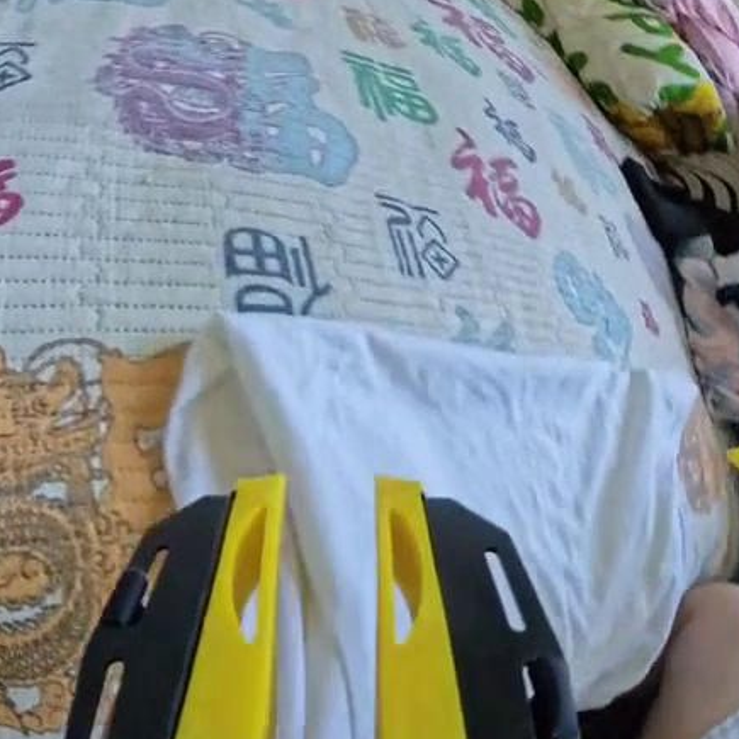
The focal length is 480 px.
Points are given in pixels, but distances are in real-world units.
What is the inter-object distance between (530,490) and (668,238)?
712 mm

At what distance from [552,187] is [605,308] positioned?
0.528 ft

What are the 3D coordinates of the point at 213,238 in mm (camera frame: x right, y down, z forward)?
(-87, -77, 263)

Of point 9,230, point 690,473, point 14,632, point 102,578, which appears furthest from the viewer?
point 690,473

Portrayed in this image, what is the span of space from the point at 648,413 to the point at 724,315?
0.43 m

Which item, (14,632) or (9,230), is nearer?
(14,632)

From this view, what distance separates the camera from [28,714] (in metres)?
0.12

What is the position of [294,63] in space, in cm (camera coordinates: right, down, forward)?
(-5.8, -26.9, 37.5)

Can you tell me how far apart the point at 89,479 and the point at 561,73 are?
1.16m

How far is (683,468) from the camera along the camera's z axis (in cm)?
52.1

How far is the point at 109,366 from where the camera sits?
0.675ft

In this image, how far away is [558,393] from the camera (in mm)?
379

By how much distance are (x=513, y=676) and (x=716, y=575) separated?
28.89 inches

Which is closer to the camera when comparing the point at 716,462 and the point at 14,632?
the point at 14,632

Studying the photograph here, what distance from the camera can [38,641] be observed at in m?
0.14

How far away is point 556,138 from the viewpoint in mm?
651

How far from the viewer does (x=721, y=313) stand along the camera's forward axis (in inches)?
27.51

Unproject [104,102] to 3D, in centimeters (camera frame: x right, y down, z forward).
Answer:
(-16.1, -17.9, 25.6)

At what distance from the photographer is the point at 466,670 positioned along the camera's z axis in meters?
0.07

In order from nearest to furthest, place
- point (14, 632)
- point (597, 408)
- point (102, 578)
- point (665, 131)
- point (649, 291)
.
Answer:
1. point (14, 632)
2. point (102, 578)
3. point (597, 408)
4. point (649, 291)
5. point (665, 131)

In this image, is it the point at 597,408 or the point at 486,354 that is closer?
the point at 486,354

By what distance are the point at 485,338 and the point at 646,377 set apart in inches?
9.74

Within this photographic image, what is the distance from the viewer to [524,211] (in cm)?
47.5
